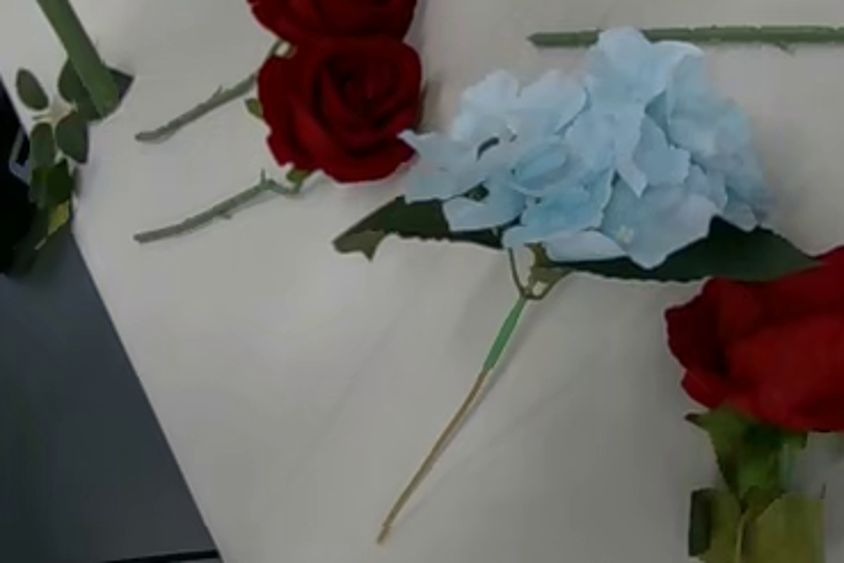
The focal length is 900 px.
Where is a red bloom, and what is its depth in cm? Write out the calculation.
Pixel: (826, 349)
Edge pixels: (776, 283), (813, 431)
Size in pixels = √((813 - 776)² + (431 - 283)²) = 153 px
True size ≈ 5.2 cm
Distance = focal length × true size / size in pixels = 900 × 5.2 / 153 = 30.6 cm
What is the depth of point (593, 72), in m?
0.361
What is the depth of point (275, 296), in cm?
56.4
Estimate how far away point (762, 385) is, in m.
0.303
